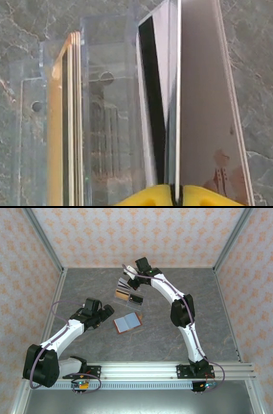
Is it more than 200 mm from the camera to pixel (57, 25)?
yes
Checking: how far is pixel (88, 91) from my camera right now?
228 mm
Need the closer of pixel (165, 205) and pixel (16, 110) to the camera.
pixel (165, 205)
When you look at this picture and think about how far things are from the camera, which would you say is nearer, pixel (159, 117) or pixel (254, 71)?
pixel (159, 117)
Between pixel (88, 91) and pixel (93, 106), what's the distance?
10 mm
